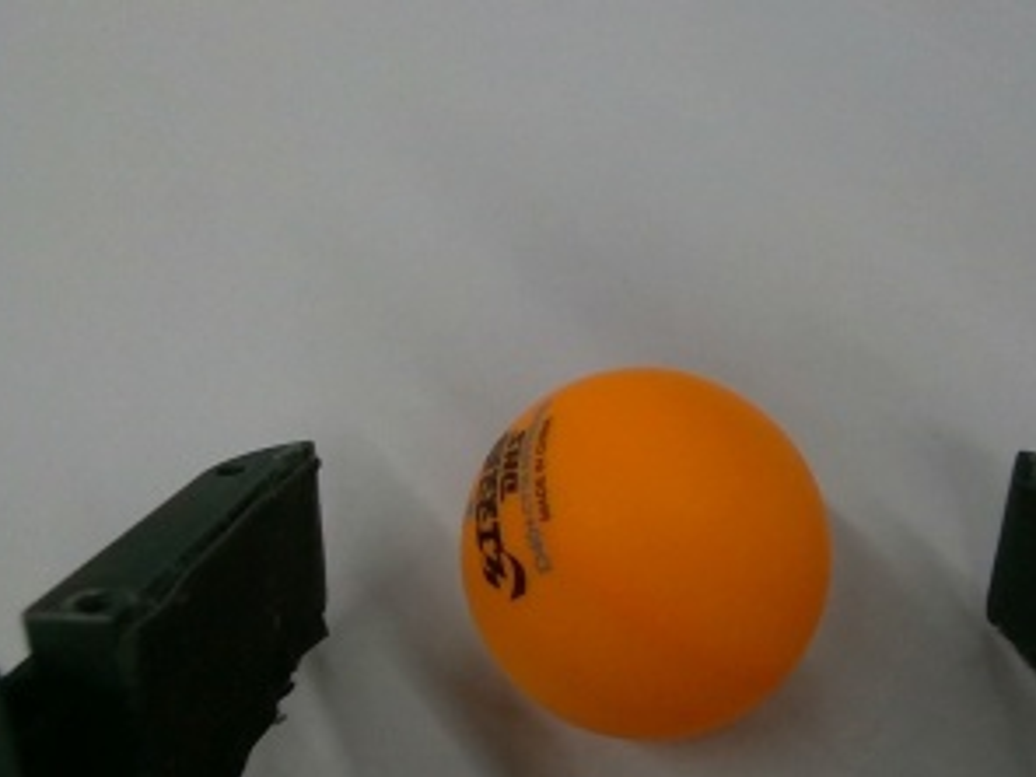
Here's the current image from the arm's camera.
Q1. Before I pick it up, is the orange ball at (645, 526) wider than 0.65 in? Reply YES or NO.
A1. YES

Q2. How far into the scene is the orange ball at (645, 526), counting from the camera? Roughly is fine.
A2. approx. 7 cm

